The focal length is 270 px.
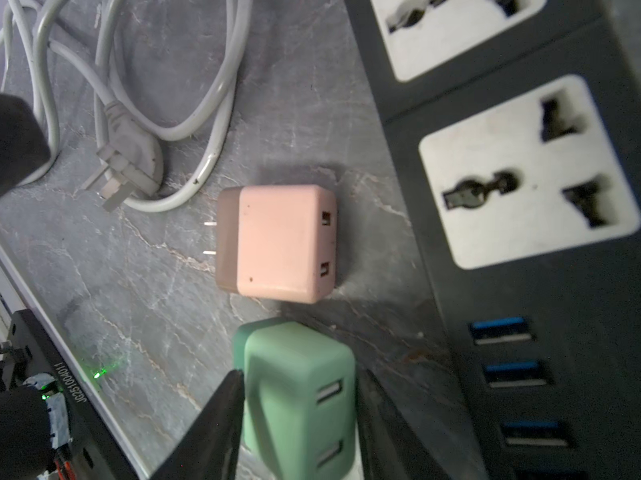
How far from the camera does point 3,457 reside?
0.155 meters

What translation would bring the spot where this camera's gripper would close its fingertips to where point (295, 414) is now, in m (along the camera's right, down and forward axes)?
(0.001, 0.000, -0.015)

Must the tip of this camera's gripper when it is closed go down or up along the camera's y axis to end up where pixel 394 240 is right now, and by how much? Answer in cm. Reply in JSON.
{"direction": "up", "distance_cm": 4.8}

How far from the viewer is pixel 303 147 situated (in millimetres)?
123

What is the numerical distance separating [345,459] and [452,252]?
0.070 m

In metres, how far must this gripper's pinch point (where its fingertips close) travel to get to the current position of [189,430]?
0.037

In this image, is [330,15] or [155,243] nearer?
[330,15]

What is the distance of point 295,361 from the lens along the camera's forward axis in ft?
0.275

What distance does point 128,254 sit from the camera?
17.6 centimetres

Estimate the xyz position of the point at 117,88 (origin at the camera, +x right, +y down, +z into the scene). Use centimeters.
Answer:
(-13.7, -9.6, 16.8)

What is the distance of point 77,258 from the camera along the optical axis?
0.666 ft

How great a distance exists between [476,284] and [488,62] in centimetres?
5.1

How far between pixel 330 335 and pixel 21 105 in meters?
0.120

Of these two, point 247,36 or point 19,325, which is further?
point 19,325

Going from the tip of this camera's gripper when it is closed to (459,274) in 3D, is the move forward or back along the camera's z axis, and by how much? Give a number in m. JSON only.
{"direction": "back", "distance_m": 0.023}

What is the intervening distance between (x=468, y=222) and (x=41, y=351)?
0.319 metres

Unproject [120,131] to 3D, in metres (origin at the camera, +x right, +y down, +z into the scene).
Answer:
(-0.115, -0.058, 0.144)

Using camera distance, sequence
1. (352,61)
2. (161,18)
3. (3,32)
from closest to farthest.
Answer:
(352,61) < (161,18) < (3,32)

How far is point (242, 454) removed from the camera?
0.454 ft

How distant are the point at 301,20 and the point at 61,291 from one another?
0.882ft

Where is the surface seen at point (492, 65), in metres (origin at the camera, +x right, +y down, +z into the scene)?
(0.042, -0.040, 0.068)

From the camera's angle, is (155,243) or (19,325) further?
(19,325)

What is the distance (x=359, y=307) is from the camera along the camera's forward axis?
11.4 cm

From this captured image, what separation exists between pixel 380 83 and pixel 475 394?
3.21 inches

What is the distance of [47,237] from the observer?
0.737 ft

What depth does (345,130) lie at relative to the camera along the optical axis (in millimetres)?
115

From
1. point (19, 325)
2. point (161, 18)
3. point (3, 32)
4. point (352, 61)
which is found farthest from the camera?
point (3, 32)
